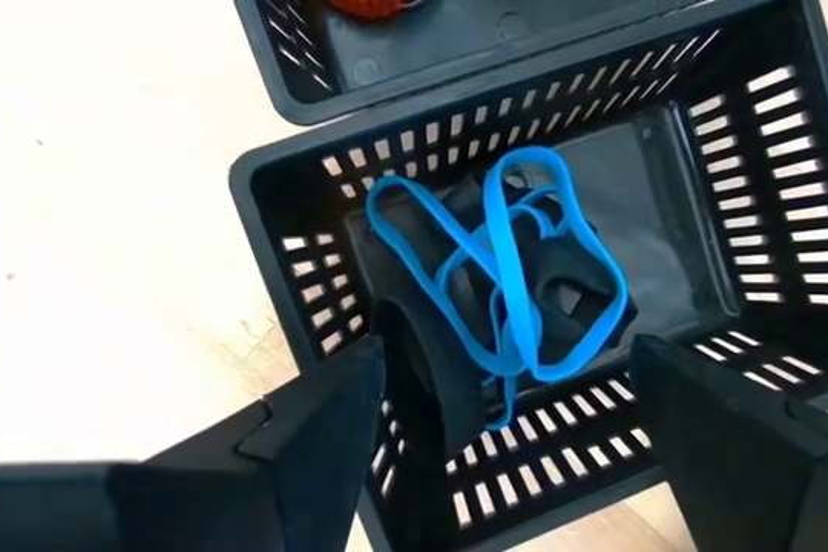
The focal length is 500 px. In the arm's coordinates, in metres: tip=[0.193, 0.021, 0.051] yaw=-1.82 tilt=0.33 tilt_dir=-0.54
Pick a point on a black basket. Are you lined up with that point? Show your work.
Black basket: pixel (747, 183)
Where the gripper would land: (481, 319)
Offset right in the image ≈ 0.086 m
Offset up in the image ≈ 0.046 m
Image right, in the arm's axes = (cos(yaw), sin(yaw)) = (cos(-1.82), sin(-1.82)) = (-0.247, -0.969)
Image up, in the arm's axes = (-sin(yaw), cos(yaw)) = (0.969, -0.247)
Move = offset right × image right + offset up × image up = 0.086 × (-0.247, -0.969) + 0.046 × (0.969, -0.247) = (0.023, -0.095) m
Goal = tip + move = (0.193, 0.021) + (0.023, -0.095) = (0.216, -0.074) m
Distance to move = √(0.023² + (-0.095)²) = 0.098 m
Lined up (within 0.02 m)? 0.098 ≥ 0.02, so no
